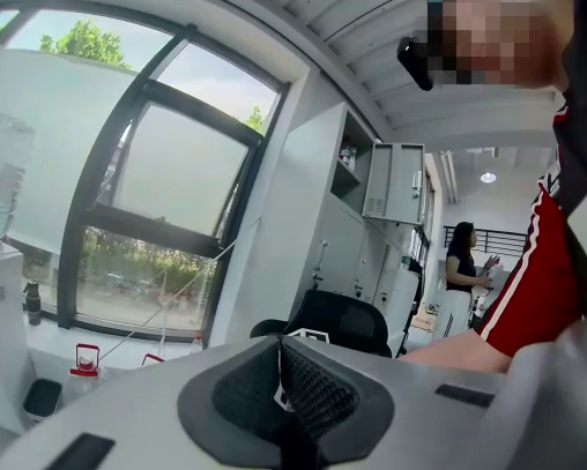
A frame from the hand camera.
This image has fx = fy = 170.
The image puts point x=388, y=273 at a depth of 1046 millimeters.
The depth at point x=203, y=266 is 1107 millimeters.
Of point x=170, y=216 and point x=407, y=238, the one with the larger depth is point x=407, y=238.
Taking depth into account, point x=259, y=211 and point x=429, y=157 are 5411 millimeters apart.
Point x=429, y=157 sits 4064 millimeters from the camera.
From where the picture was taken, point x=344, y=256 is about 717 millimeters away.
The image puts point x=259, y=211 at a depth of 977 millimeters.
